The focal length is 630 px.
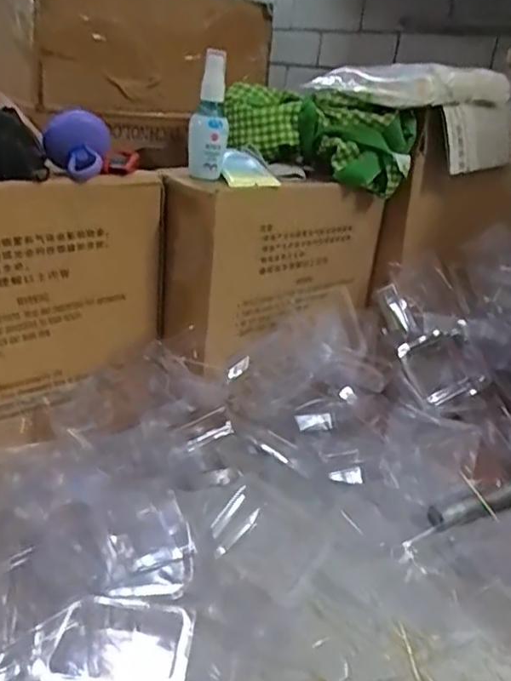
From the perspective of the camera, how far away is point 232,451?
0.620 meters

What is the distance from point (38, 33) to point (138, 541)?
557 millimetres

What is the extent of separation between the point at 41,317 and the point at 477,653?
0.455 metres

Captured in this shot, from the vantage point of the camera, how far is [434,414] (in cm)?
66.3

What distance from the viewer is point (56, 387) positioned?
0.622 meters

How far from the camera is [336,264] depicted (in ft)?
2.494

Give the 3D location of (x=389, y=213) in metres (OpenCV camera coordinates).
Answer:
(0.165, -0.156, 0.778)

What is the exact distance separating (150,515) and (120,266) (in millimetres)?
253

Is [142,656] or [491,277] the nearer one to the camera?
[142,656]

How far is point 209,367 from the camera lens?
0.635m

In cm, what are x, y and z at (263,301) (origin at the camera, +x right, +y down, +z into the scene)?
(0.9, -4.3, 69.5)

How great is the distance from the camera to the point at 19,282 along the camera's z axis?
1.827 feet

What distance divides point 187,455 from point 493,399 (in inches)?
13.35

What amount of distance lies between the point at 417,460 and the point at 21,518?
38.0 cm

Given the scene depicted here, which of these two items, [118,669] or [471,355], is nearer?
[118,669]

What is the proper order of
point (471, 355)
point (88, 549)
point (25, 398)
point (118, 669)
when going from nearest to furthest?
point (118, 669) < point (88, 549) < point (25, 398) < point (471, 355)

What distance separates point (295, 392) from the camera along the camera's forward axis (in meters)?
0.644

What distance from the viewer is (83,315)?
61.9 cm

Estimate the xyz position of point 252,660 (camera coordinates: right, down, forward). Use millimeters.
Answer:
(-2, 220, 439)

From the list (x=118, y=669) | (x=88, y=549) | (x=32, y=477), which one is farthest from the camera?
(x=32, y=477)

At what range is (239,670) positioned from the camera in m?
0.430

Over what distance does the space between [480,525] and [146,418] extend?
1.068 feet

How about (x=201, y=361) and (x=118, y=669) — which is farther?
(x=201, y=361)
